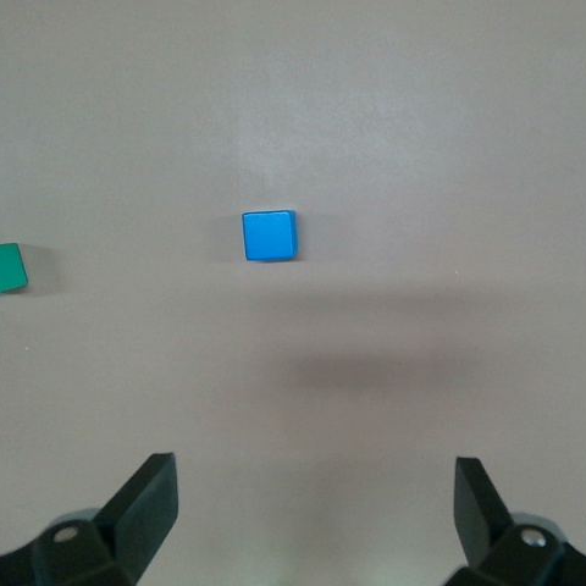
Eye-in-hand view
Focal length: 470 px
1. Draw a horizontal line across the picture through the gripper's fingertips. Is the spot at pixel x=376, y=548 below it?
Yes.
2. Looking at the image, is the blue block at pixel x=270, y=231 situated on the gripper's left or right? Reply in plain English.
To line up with the blue block at pixel x=270, y=231, the gripper must shift left.
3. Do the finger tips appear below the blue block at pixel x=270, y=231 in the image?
Yes.
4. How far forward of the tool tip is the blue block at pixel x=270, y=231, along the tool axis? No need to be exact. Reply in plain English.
The along-axis distance from the fingertips to the blue block at pixel x=270, y=231 works out to 0.34m.
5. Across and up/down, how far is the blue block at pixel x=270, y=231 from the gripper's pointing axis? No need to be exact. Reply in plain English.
In the gripper frame, pointing the fingers straight at the blue block at pixel x=270, y=231 calls for a shift of 0.07m to the left and 0.09m up.
